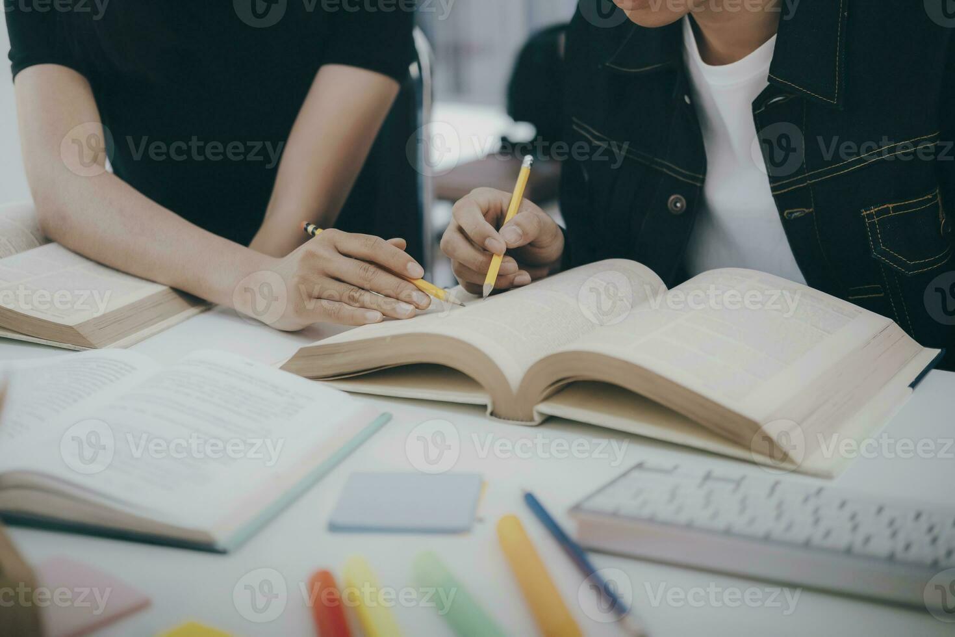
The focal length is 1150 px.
the yellow pencil @ column 414, row 283 distance to camera (millimeters): 808
deeper object, point column 879, row 39 vs the blue sticky note @ column 407, row 504: point column 879, row 39
farther object (point column 327, row 401 | point column 646, row 77): point column 646, row 77
the open book on desk edge @ column 650, row 360 camera range (millimeters): 638
